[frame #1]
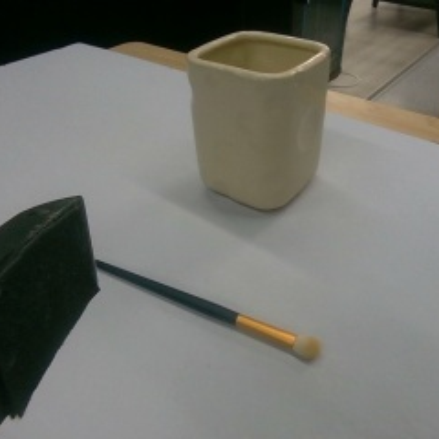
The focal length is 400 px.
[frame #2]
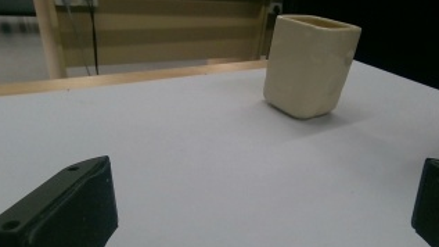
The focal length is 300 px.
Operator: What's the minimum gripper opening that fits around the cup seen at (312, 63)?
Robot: 9.6 cm
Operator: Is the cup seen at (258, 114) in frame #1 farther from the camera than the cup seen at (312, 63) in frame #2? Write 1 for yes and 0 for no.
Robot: 0
